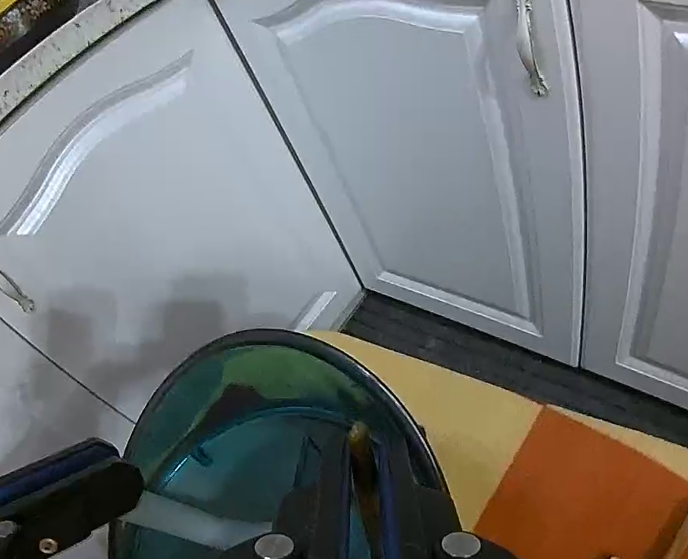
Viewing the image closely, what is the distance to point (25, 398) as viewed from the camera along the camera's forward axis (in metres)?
0.509

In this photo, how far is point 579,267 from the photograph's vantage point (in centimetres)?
54.3

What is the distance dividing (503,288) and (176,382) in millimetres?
611

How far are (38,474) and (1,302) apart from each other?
46.4 cm

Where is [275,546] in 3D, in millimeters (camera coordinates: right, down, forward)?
(-12, 46, 74)

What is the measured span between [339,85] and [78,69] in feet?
1.038

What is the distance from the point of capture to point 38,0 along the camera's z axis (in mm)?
597

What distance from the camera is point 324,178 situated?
29.97 inches

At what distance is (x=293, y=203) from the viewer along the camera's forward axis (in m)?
0.784

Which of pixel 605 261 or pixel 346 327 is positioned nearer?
pixel 605 261

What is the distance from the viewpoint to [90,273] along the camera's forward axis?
1.807 feet

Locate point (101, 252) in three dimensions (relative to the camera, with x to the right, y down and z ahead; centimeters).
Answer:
(-30.4, -4.0, 55.5)

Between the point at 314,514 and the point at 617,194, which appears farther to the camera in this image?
the point at 617,194

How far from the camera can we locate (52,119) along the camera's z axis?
0.458m

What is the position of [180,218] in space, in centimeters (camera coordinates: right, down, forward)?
(-22.2, -8.7, 63.3)

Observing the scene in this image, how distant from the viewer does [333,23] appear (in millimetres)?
488

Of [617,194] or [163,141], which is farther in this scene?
[163,141]

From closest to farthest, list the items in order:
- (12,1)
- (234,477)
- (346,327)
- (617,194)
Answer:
1. (234,477)
2. (617,194)
3. (12,1)
4. (346,327)

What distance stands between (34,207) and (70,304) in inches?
5.27

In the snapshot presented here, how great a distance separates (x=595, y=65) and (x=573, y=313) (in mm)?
368

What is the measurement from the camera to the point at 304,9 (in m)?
0.490

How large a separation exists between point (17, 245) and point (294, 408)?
48.2 cm

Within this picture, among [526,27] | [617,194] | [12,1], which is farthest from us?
[12,1]
